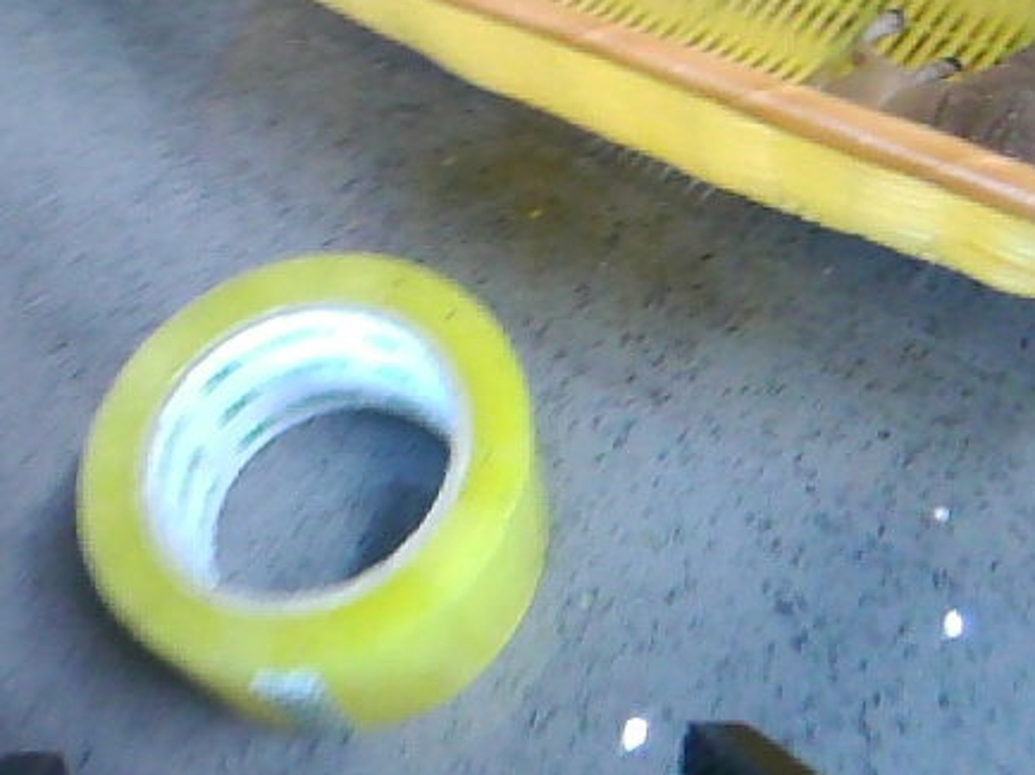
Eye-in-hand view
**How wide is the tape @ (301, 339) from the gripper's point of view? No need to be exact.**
approx. 11 centimeters

